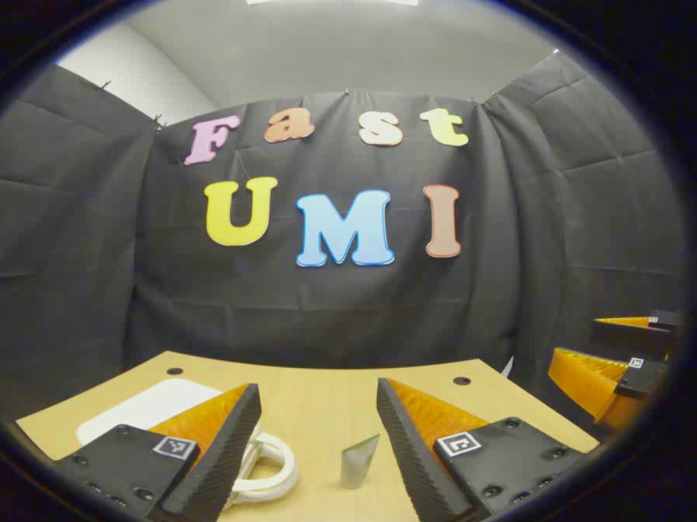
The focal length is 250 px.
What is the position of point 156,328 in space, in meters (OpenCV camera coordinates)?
(-0.755, 0.303, 0.737)

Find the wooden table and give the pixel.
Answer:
(317, 394)

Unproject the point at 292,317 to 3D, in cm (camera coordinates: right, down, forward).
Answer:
(-18.1, 21.2, 78.1)

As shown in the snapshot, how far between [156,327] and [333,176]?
945 millimetres

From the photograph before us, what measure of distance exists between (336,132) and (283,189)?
324 mm

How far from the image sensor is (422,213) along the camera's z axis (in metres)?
0.82

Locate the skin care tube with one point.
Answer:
[359,463]

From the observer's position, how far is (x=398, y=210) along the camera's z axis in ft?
2.67

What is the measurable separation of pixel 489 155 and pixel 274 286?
3.261 ft

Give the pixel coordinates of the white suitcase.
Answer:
(149, 406)

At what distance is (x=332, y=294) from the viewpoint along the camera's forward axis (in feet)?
2.61

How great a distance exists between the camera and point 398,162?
0.83 m

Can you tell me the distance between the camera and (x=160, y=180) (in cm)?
79.4

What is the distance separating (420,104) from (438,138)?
0.23m

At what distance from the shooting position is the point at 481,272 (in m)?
0.78

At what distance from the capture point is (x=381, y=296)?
801 millimetres

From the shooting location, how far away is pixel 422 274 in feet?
2.63
